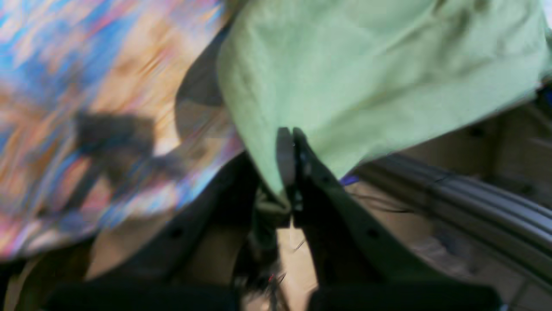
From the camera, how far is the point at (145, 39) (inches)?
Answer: Estimated at 6.1 inches.
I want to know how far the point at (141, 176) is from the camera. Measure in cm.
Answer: It's 17.8 centimeters away.
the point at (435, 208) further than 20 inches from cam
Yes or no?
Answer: no
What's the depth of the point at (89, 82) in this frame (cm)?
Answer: 14.9 centimeters from the camera.
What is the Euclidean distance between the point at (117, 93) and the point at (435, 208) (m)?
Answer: Approximately 0.389 meters.
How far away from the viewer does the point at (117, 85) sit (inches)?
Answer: Somewhere near 6.1 inches.
